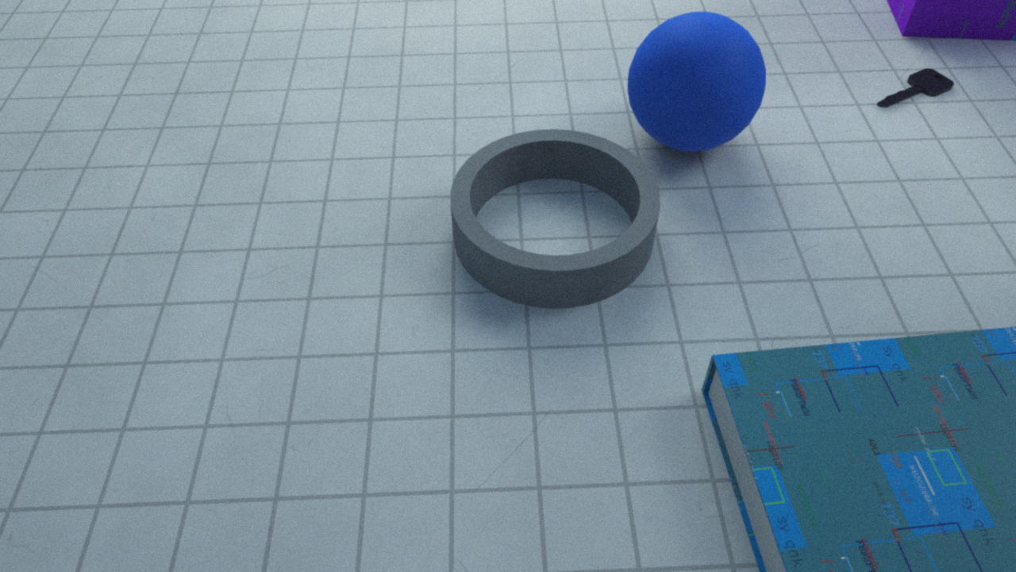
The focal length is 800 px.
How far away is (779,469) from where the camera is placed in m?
0.265

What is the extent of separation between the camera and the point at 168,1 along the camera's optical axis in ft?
1.703

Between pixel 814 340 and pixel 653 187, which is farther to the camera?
pixel 653 187

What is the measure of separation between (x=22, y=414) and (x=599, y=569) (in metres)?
0.228

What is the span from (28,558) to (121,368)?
8.0 centimetres

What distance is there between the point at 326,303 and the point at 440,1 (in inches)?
10.12

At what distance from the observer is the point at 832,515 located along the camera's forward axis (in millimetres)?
254

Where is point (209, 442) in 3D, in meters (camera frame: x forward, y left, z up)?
(0.302, 0.113, -0.059)

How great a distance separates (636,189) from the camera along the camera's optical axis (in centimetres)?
36.3

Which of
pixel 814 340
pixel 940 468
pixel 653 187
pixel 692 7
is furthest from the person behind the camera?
pixel 692 7

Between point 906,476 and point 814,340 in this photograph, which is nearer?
point 906,476

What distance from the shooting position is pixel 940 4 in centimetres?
46.4

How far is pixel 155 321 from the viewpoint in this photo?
34.1 cm

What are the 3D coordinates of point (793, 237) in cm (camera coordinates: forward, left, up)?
(37.0, -13.2, 2.2)

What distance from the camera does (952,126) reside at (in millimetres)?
424

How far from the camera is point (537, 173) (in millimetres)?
396

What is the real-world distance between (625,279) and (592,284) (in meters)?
0.018
